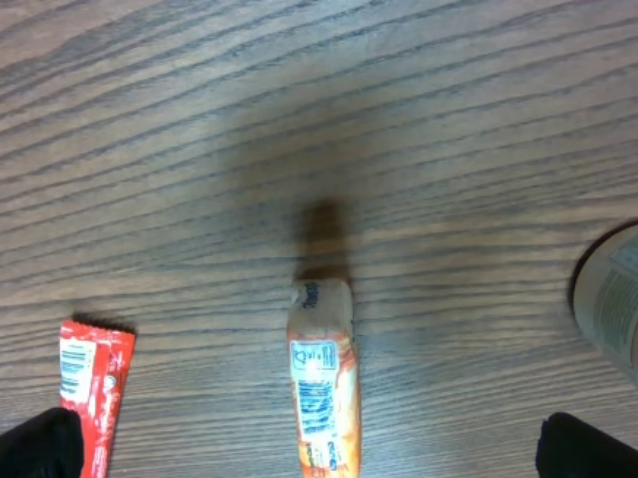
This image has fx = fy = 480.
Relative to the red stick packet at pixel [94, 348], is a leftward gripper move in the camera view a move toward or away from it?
Toward
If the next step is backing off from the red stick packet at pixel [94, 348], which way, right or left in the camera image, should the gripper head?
Right
